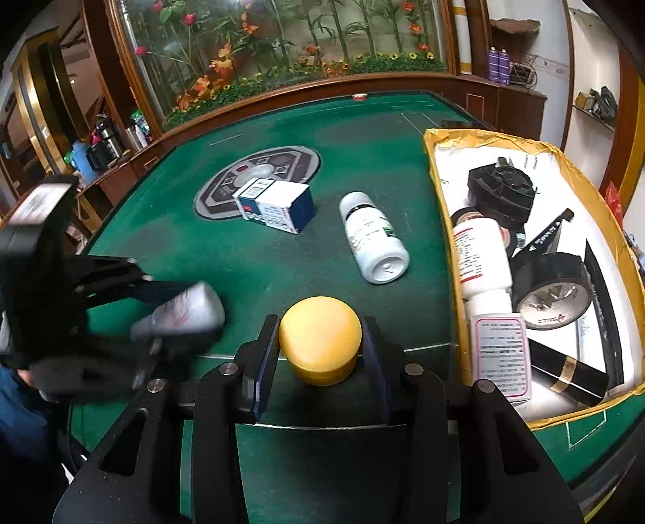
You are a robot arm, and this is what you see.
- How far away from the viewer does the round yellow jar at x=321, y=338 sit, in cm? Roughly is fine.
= 11
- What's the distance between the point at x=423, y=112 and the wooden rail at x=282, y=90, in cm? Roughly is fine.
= 96
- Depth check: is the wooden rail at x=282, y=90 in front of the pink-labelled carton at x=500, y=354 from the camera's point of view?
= Nope.
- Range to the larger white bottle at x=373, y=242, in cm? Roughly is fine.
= 16
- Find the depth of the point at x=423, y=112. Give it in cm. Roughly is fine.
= 42
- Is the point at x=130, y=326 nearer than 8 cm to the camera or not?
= Nope.
